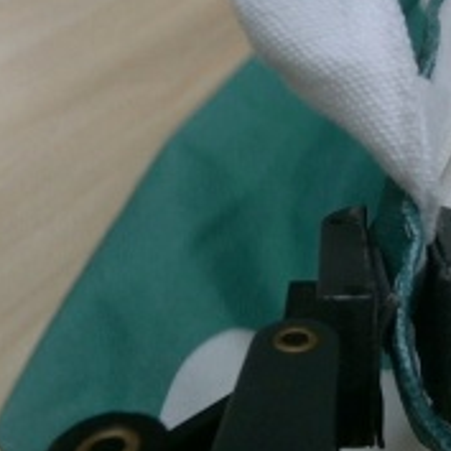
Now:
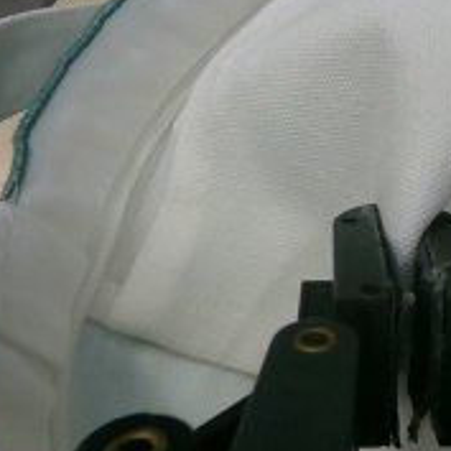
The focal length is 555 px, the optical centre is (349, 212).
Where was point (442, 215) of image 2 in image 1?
moved
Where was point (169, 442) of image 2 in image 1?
on the gripper
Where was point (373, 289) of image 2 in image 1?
on the gripper
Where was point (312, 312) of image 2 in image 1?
on the gripper
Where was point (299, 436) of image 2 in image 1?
on the gripper
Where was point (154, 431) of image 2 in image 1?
on the gripper
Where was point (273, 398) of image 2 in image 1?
on the gripper
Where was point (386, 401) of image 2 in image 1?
on the gripper
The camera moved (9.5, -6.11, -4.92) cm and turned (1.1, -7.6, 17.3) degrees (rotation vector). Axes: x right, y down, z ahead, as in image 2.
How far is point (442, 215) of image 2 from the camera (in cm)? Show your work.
Same point in image 1: it moved, so can't triangulate
Depth ≈ 12.4 cm
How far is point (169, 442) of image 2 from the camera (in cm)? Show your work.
Same point in image 1: it moves with the camera, so can't triangulate
Depth ≈ 6.0 cm
